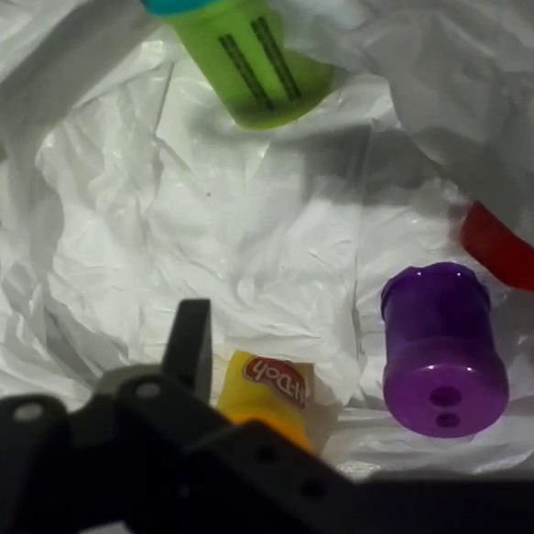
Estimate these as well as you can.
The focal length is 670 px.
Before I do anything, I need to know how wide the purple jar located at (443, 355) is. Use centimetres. 4.1
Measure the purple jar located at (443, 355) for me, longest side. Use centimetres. 6.9
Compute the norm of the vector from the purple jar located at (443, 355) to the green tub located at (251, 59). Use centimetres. 12.7
